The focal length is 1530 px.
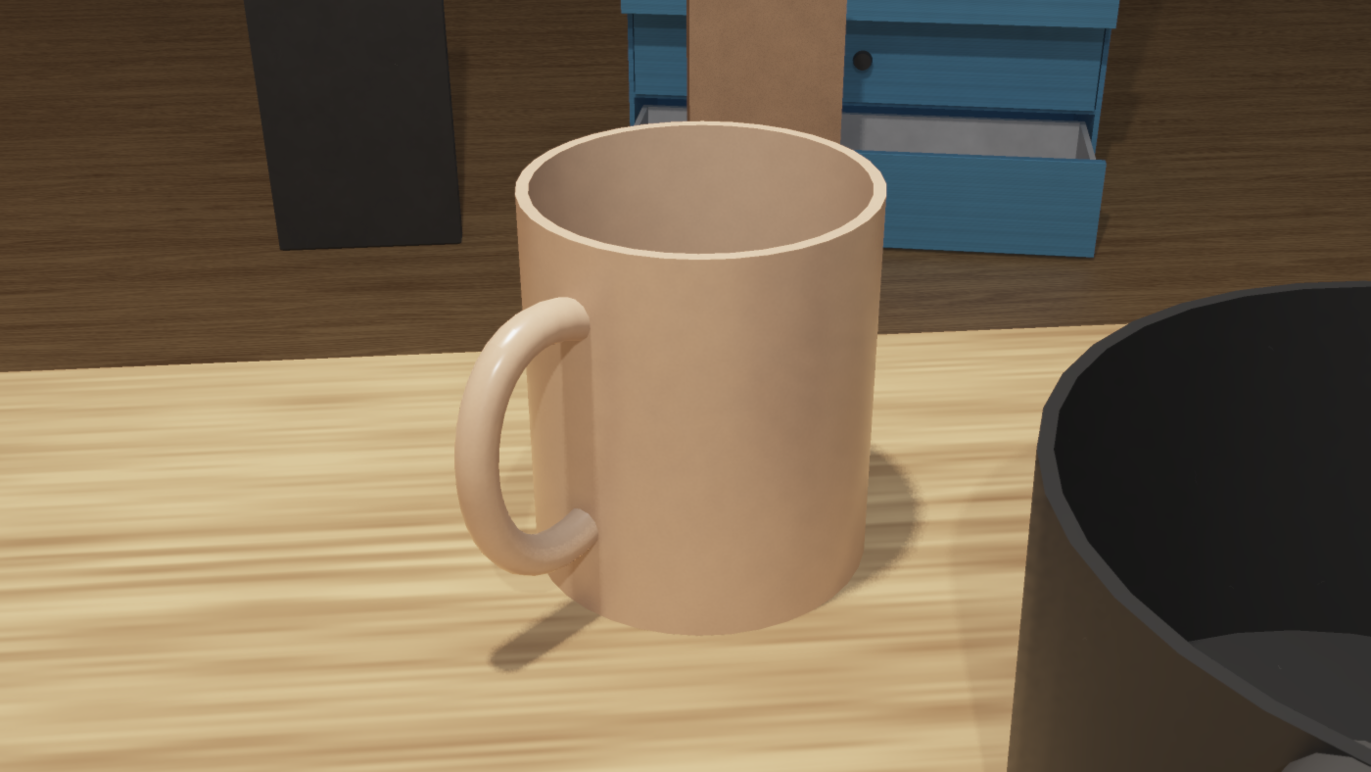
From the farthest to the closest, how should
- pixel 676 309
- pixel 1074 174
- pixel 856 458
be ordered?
pixel 1074 174 > pixel 856 458 > pixel 676 309

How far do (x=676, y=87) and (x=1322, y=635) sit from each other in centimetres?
190.8

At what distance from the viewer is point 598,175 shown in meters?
0.40

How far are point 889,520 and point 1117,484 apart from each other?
10.0 centimetres

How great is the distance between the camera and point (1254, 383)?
33.7cm

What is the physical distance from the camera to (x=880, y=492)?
1.422 feet

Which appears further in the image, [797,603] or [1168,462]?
[797,603]

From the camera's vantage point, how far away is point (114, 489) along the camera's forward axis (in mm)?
437

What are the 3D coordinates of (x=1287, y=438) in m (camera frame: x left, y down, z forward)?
(-0.136, 0.012, 0.346)

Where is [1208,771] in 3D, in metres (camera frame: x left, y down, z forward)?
(-0.077, 0.057, 0.224)

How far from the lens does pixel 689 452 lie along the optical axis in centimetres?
35.2

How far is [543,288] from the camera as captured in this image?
1.158 ft

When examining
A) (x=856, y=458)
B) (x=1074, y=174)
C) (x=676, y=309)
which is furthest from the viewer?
(x=1074, y=174)

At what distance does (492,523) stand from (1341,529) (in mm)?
197

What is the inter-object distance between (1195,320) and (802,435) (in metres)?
0.09

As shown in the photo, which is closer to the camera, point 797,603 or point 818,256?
point 818,256

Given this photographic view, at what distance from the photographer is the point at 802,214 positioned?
40.4 centimetres

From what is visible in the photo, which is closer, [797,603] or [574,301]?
[574,301]

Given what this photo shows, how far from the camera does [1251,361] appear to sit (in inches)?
13.15

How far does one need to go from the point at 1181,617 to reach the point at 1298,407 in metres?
0.06

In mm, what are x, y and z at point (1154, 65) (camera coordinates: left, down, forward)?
(-869, -595, 2835)

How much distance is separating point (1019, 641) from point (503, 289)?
1.75m

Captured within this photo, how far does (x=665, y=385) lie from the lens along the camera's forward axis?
1.128 feet
